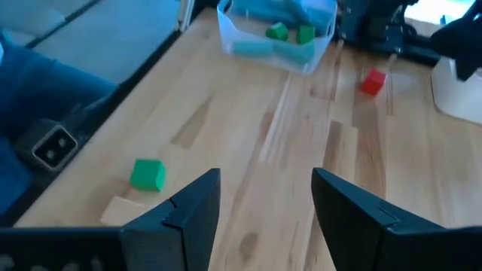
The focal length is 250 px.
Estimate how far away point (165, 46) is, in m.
0.458
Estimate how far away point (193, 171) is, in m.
0.320
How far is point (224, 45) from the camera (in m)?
0.444
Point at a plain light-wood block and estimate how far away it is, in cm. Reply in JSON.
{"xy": [124, 210], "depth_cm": 25.9}
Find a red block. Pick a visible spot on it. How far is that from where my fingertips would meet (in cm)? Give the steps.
Where the fingertips would meet: at (269, 177), depth ≈ 10.9 cm
Red block: at (372, 85), depth ≈ 42.0 cm
Ahead = object depth - fingertip depth = 42.0 - 10.9 = 31.1 cm
Right of the fingertips ≈ 20.7 cm
Down from the fingertips ≈ -10.6 cm
Straight-line distance = √(ahead² + right² + down²) = √(31.1² + 20.7² + (-10.6)²) = 38.8 cm
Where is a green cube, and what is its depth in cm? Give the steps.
Position in the image: (147, 176)
Edges: (132, 173), (165, 176)
Apparent span = √((165 - 132)² + (176 - 173)²) = 33 px
Physical span ≈ 3.8 cm
Distance from the camera = focal length × physical span / apparent span = 250 × 3.8 / 33 = 28.8 cm
